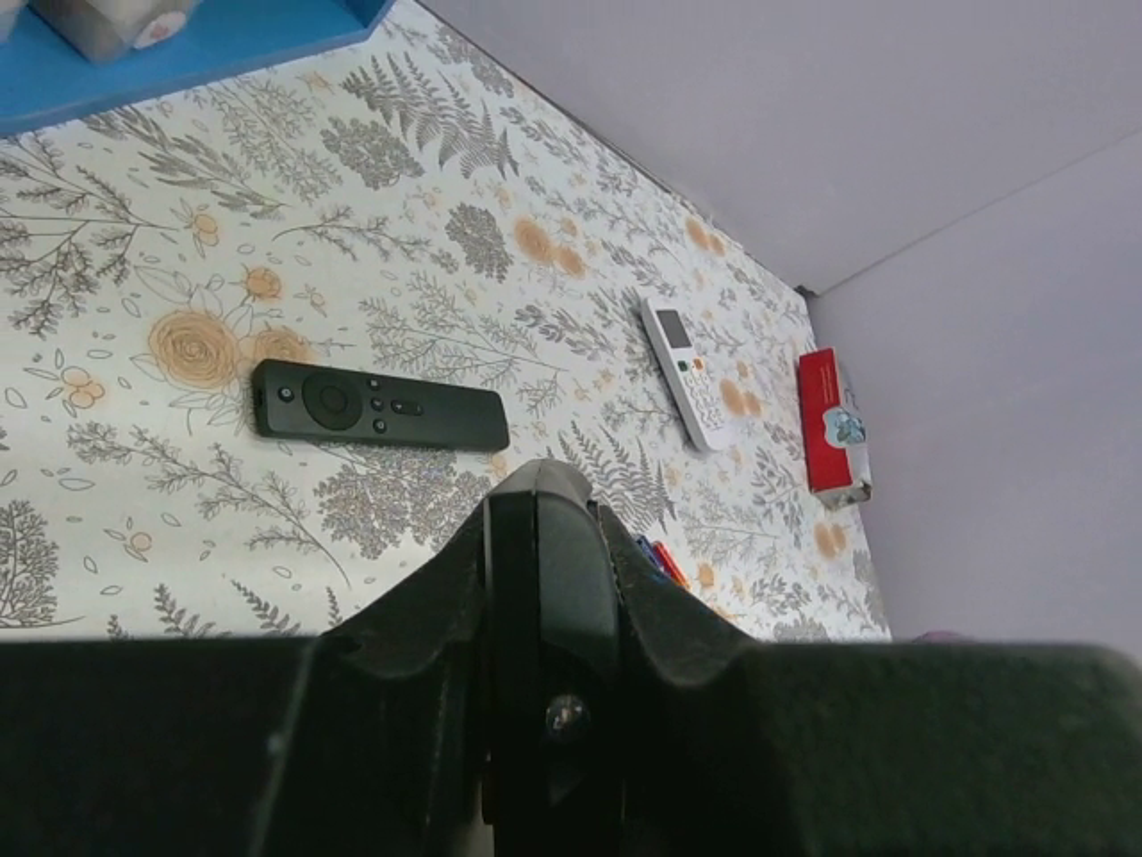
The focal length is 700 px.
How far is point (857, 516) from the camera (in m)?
0.799
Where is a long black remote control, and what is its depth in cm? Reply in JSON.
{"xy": [307, 402], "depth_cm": 33.4}
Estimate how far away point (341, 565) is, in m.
0.331
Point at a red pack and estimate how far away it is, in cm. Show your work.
Location: (830, 420)
Edge pixels: (804, 430), (863, 424)
Apparent span = √((863 − 804)² + (430 − 424)²) = 59 px
Real span ≈ 6.4 cm
Depth = focal length × real span / apparent span = 700 × 6.4 / 59 = 75.9 cm
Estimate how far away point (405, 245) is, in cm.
43.9
